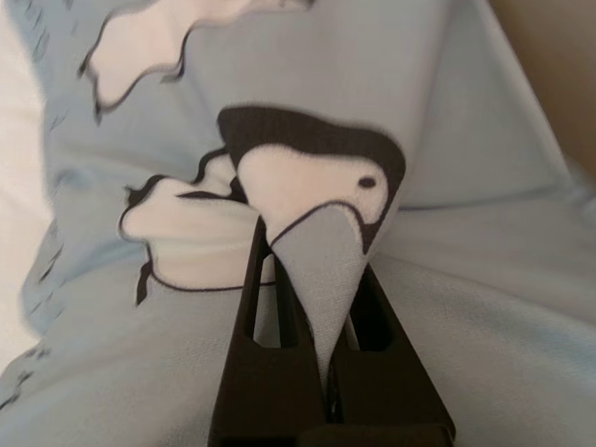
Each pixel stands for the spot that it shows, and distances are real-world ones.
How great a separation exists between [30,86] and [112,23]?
1.048 ft

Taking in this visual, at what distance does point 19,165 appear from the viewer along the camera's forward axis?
42.6 centimetres

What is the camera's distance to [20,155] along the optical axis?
1.416ft

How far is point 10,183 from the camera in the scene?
0.42 metres

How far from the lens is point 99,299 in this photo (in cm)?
14.4

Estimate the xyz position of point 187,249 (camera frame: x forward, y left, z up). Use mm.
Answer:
(139, 35, -8)

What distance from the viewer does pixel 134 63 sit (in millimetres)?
203

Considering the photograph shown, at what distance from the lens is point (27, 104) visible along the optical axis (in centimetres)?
46.0

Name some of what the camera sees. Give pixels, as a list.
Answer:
- penguin pillow (448, 356)

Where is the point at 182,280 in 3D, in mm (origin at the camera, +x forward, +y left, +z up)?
(134, 36, -18)

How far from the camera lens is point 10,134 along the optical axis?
0.44 metres

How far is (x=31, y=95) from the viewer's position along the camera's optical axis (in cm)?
46.5
